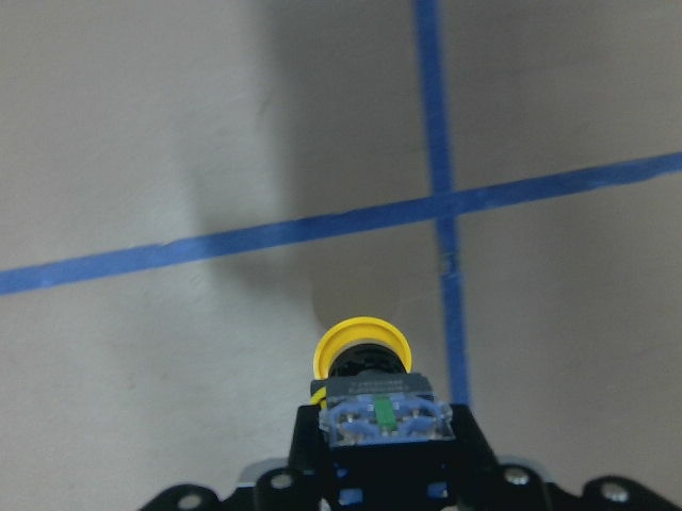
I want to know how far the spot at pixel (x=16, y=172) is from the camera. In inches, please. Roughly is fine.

8

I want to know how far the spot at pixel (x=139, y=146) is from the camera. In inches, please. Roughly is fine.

8

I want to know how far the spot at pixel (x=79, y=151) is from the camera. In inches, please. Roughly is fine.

8

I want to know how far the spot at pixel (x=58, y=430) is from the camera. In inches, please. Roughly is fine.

9

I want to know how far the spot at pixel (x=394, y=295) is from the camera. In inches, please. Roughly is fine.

9

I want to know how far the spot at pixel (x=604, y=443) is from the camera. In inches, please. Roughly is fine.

10

